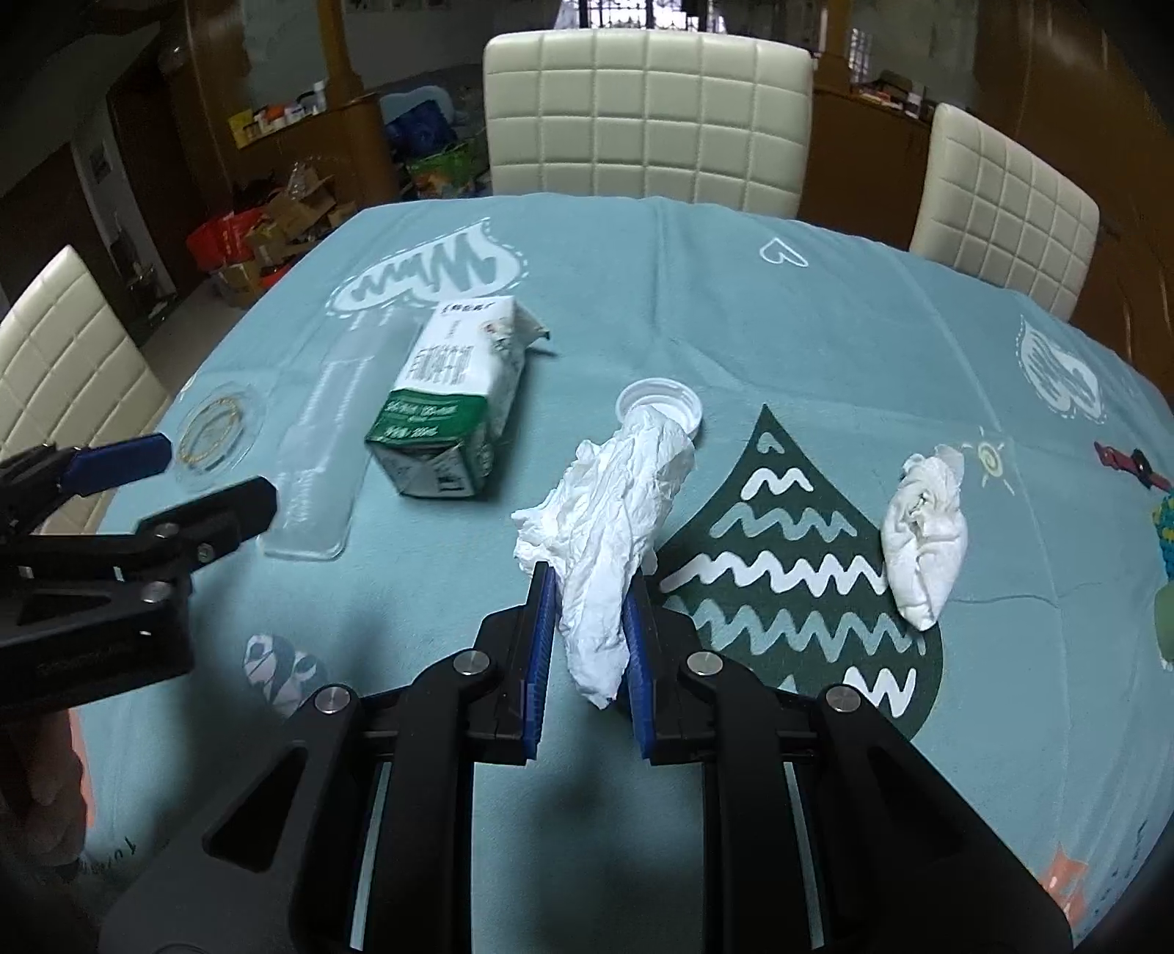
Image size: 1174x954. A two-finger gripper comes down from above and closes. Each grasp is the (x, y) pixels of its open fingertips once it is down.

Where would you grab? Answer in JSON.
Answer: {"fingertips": [[845, 517], [972, 552]]}

